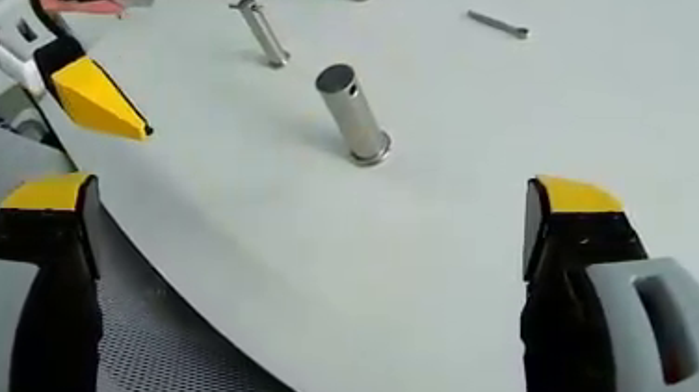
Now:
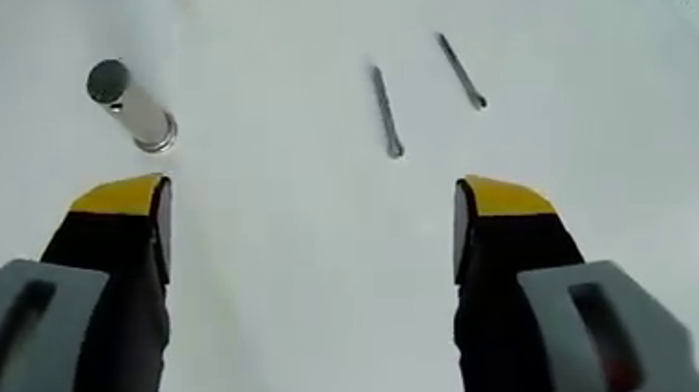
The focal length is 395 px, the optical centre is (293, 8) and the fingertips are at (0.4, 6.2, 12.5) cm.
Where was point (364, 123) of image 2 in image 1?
[490, 37]
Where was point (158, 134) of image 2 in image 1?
[378, 145]
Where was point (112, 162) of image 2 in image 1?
[357, 192]
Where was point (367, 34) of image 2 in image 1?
[444, 4]
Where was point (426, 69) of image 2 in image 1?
out of view
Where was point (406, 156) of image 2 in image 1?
[530, 33]
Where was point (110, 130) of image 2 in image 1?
[336, 176]
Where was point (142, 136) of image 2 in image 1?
[366, 151]
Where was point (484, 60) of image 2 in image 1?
out of view
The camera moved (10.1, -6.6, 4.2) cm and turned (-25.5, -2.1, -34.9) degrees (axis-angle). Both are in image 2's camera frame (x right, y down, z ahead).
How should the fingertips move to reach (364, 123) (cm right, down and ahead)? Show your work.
Match in image 1: (490, 37)
Lens distortion: too large to triangulate
Depth ≈ 19.8 cm
Right of the camera ≈ 3.7 cm
Down from the camera ≈ 6.0 cm
From the fingertips = (right, down, depth) − fingertips = (3.7, 6.0, 19.8) − (0.4, 6.2, 12.5) = (3.3, -0.2, 7.3) cm
Between the fingers? no
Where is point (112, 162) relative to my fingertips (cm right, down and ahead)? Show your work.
Match in image 1: (357, 192)
Lens distortion: too large to triangulate
Depth ≈ 18.2 cm
Right of the camera ≈ -9.6 cm
Down from the camera ≈ 8.2 cm
From the fingertips = (right, down, depth) − fingertips = (-9.6, 8.2, 18.2) − (0.4, 6.2, 12.5) = (-10.0, 2.0, 5.7) cm
Between the fingers? no
